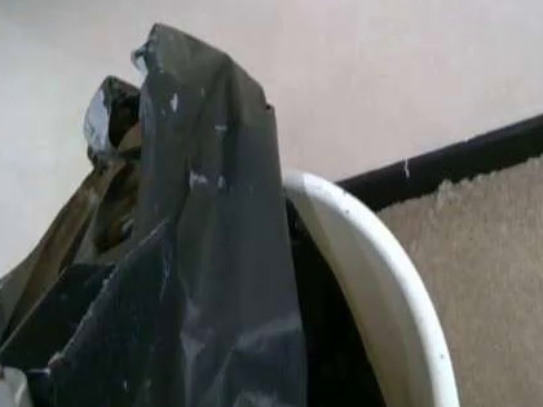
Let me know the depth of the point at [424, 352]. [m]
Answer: 0.189
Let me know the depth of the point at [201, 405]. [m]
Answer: 0.161
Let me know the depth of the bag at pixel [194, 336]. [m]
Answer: 0.165
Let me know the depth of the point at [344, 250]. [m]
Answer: 0.261
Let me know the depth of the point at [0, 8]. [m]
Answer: 0.399
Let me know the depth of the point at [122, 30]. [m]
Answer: 0.412
